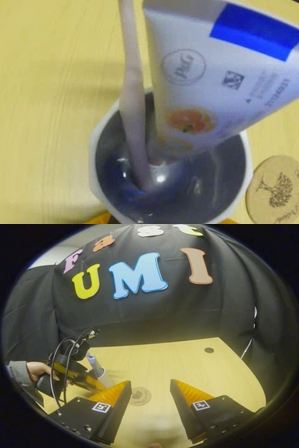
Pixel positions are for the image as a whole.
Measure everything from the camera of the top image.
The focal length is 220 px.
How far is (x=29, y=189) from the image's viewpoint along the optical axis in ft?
0.563

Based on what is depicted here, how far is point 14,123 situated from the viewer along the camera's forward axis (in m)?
0.192

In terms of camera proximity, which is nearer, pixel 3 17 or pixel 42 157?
pixel 42 157

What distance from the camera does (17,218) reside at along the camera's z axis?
15.8cm

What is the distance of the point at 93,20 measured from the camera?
249mm

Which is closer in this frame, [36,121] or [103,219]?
[103,219]

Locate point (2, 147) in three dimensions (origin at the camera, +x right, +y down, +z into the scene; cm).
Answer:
(-15.2, 4.0, 18.1)

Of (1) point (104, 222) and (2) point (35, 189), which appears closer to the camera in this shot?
(1) point (104, 222)

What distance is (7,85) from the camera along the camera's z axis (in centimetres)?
20.5

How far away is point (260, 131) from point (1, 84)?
0.306m

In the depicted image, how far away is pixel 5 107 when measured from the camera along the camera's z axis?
0.643 ft

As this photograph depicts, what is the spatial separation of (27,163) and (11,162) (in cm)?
2.0

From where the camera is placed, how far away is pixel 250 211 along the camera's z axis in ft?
0.618

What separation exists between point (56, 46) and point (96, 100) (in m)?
0.097

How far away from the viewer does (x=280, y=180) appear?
0.205 m

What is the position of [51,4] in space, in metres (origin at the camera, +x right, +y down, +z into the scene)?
(-0.145, -0.180, 0.256)

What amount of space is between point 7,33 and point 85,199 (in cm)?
26.1

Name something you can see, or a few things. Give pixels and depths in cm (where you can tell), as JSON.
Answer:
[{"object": "round wooden coaster", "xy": [277, 191], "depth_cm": 20.0}, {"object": "white toothpaste tube", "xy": [225, 65]}, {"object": "white cup", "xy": [96, 179]}, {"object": "pink toothbrush", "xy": [129, 72]}]
